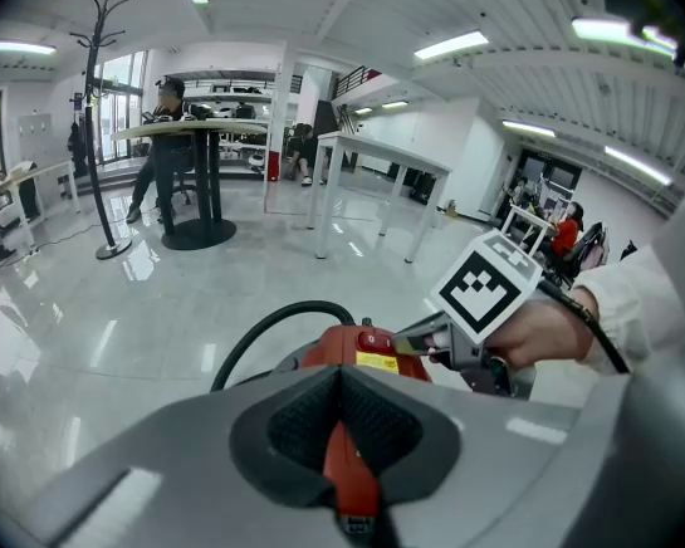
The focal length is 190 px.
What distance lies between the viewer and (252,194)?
2119 mm

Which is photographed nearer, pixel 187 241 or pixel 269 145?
pixel 187 241

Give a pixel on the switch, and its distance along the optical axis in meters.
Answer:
(373, 341), 0.256 meters

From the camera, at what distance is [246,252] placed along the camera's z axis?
1082 mm

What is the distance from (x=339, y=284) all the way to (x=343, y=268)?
0.534 feet

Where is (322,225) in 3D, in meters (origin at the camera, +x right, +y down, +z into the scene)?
(-0.115, -0.279, 1.073)

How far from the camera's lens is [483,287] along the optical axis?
136 mm

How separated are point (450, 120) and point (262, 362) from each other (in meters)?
5.016

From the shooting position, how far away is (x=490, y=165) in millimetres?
3415

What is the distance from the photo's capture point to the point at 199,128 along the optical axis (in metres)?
0.686

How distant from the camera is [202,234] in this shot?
1.035 meters

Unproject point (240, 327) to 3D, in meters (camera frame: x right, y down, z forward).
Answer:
(-0.390, 0.204, 0.663)

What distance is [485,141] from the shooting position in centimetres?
301.0

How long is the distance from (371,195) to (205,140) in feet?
9.681

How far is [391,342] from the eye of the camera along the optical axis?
0.255 m

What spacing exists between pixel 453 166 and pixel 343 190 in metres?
2.336

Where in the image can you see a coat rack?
(89, 108)

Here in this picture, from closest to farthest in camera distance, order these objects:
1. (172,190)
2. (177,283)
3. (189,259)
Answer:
(177,283)
(189,259)
(172,190)

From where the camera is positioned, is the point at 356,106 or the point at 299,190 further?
the point at 356,106
